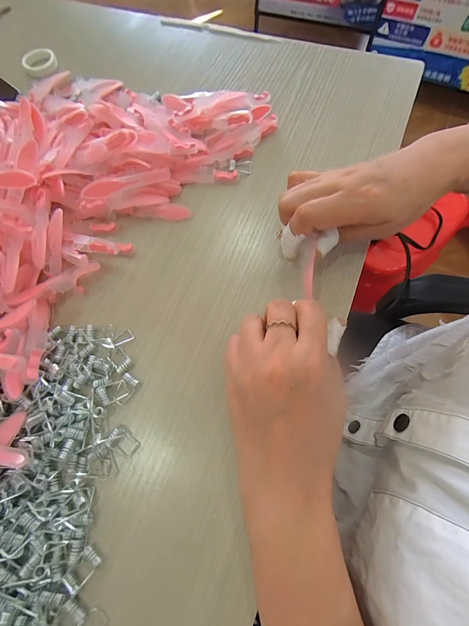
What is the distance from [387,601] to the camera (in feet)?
0.532

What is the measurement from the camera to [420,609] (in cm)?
14.5

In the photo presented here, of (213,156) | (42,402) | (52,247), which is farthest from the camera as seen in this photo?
(213,156)

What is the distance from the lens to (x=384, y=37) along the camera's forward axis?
1135mm

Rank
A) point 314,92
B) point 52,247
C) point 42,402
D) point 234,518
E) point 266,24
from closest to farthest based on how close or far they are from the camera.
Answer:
point 234,518
point 42,402
point 52,247
point 314,92
point 266,24

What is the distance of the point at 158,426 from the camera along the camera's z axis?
224 mm

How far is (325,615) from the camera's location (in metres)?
0.151

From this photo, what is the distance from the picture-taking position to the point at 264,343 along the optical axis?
0.607 feet

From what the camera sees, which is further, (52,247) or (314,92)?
(314,92)

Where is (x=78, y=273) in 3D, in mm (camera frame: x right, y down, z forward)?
(-135, -34, 253)

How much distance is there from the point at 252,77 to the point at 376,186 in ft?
0.826

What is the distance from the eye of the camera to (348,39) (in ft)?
4.343

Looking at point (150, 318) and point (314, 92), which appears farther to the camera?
point (314, 92)

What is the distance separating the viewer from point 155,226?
11.11 inches

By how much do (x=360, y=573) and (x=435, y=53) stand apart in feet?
5.340

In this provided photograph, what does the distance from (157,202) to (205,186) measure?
50mm

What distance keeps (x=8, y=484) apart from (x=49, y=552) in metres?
0.053

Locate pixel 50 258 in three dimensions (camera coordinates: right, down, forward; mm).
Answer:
(-158, -46, 251)

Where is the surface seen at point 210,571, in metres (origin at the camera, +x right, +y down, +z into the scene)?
(-0.016, 0.168, 0.191)

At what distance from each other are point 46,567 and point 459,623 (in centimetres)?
23.2

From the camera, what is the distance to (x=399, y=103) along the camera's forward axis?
315 millimetres

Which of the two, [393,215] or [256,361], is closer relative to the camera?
[256,361]

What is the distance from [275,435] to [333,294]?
133mm
